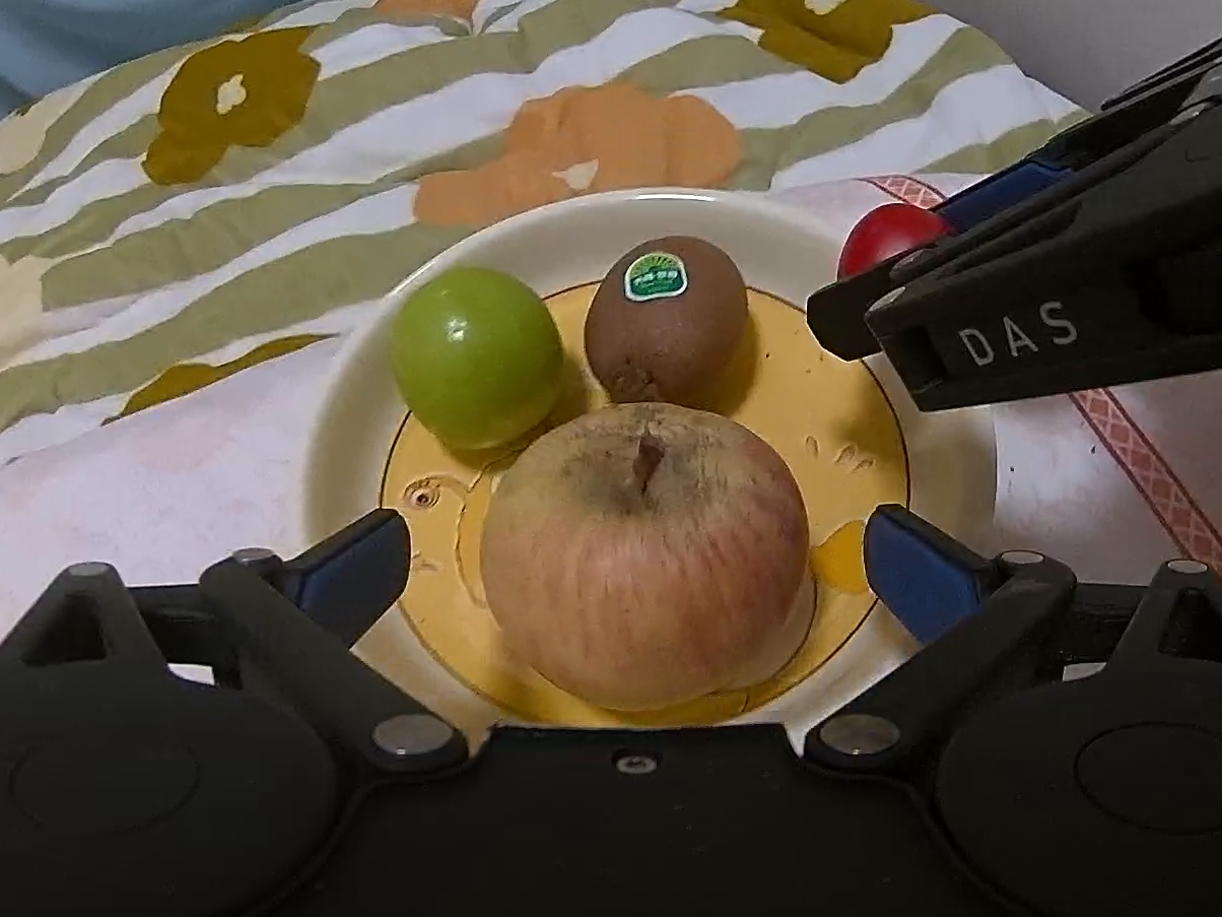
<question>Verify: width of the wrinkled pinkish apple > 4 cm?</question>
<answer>yes</answer>
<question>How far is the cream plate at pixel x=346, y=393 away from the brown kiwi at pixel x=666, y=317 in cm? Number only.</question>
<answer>10.4</answer>
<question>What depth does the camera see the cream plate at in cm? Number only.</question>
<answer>22.9</answer>
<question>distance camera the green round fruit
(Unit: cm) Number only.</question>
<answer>21.1</answer>
